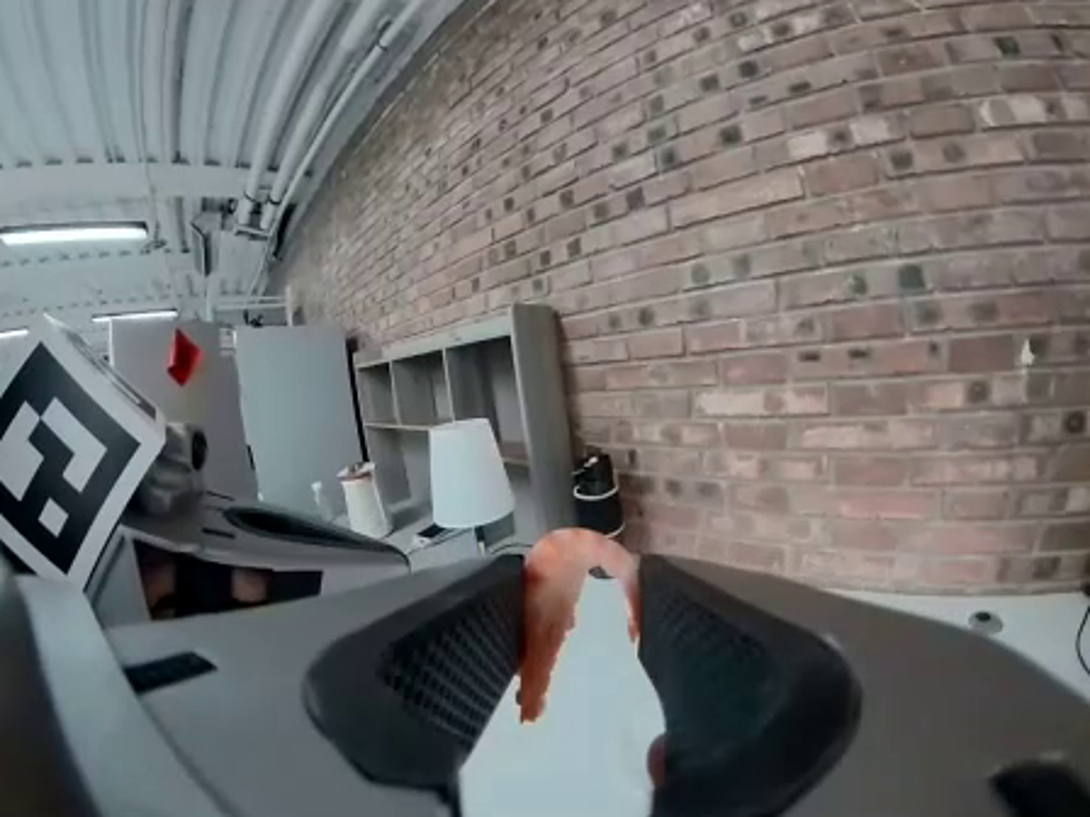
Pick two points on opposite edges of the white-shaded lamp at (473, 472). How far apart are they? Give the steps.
Actual size ≈ 18.6 cm
Edge pixels: (473, 419), (473, 526)
Size in pixels = 526 - 419 = 107 px
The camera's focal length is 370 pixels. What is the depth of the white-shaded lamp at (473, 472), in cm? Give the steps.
Depth = focal length × actual size / size in pixels = 370 × 18.6 / 107 = 64.3 cm
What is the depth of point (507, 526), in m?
0.961
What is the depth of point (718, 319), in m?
0.607
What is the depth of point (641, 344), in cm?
70.5
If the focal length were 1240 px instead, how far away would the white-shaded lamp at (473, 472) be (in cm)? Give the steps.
Depth = focal length × actual size / size in pixels = 1240 × 18.6 / 107 = 215.6 cm
